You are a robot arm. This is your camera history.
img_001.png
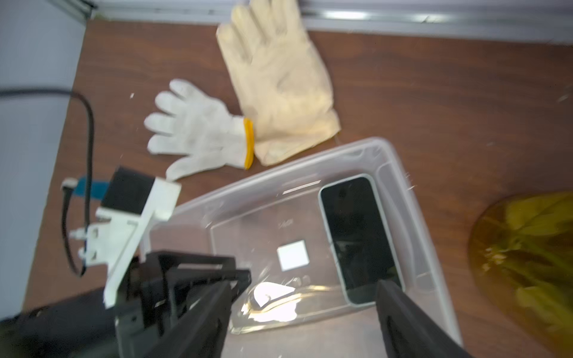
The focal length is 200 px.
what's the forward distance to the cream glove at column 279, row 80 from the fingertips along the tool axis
0.263 meters
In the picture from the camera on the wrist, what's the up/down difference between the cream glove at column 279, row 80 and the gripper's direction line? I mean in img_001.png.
up 0.077 meters
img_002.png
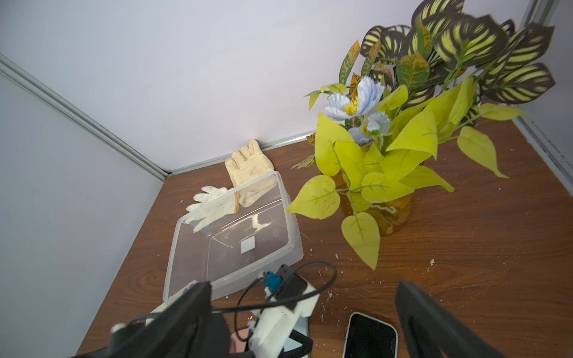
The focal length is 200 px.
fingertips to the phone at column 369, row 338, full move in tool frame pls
right 0.126 meters; down 0.263 meters; forward 0.117 meters
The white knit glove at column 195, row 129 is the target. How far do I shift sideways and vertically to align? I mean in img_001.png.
left 0.160 meters; up 0.007 meters
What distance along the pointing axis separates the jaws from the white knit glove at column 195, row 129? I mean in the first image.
0.271 meters
